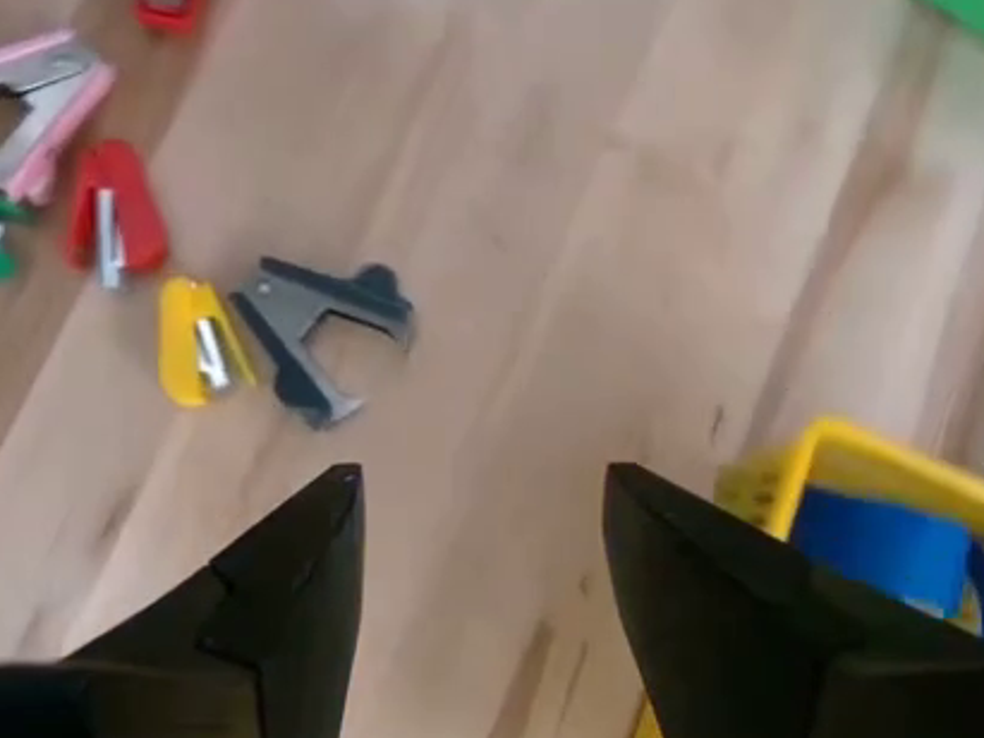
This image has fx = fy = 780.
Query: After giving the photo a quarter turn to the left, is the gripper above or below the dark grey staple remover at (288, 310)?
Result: above
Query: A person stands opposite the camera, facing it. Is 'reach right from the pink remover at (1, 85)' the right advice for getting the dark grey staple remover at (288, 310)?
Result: no
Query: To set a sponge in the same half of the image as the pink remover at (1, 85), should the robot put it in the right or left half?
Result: left
